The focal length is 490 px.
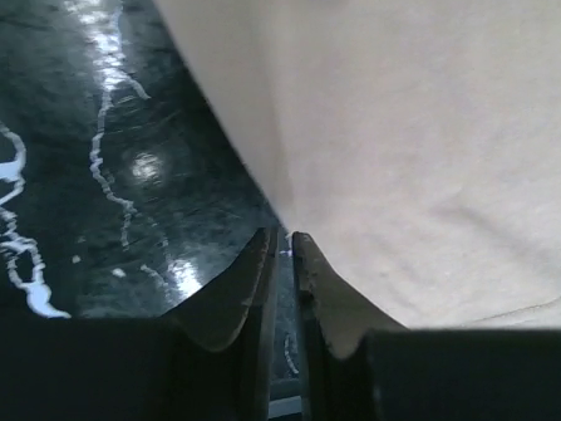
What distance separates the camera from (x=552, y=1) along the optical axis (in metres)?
0.135

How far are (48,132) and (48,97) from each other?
11 millimetres

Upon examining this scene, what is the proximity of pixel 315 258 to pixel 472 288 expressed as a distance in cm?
10.5

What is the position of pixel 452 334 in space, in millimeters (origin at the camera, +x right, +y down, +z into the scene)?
(12, 9, 35)

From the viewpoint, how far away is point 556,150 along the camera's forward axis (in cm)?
16.4

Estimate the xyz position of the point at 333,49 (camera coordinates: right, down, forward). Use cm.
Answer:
(1.5, -4.5, 13.5)

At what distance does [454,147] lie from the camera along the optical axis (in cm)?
15.8

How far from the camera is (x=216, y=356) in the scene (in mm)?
53

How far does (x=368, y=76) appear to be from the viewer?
0.461ft

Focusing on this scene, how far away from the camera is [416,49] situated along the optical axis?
5.41 inches

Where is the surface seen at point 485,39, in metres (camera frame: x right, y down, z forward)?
(0.060, -0.050, 0.138)

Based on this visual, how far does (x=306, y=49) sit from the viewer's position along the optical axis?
0.134 m

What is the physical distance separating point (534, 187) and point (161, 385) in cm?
16.6

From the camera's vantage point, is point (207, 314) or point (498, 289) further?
point (498, 289)

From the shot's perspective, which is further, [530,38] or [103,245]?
[103,245]

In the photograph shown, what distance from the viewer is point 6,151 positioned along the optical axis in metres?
0.145

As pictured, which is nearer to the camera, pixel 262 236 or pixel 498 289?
pixel 262 236

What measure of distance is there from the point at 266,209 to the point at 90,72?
0.070 metres

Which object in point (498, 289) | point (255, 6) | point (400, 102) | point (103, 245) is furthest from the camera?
point (498, 289)

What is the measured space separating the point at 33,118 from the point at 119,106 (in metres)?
0.025

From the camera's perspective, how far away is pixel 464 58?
0.141 m

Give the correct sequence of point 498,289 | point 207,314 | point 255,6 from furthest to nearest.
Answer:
1. point 498,289
2. point 255,6
3. point 207,314

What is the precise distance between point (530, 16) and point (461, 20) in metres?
0.022
